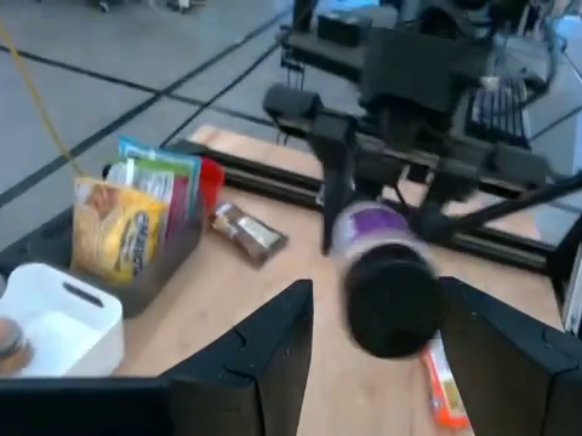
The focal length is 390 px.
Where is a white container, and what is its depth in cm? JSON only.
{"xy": [67, 314], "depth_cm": 47.7}
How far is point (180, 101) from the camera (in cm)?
261.9
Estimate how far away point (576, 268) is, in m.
0.636
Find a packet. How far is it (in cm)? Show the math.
Pixel: (118, 212)
Edges: (74, 223), (156, 244)
Apparent size = √((156 - 74)² + (244 - 223)²) = 85 px
Actual size ≈ 10.5 cm
Distance from the camera = focal length × actual size / apparent size = 390 × 10.5 / 85 = 48.2 cm
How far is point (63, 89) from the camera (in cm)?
248.1
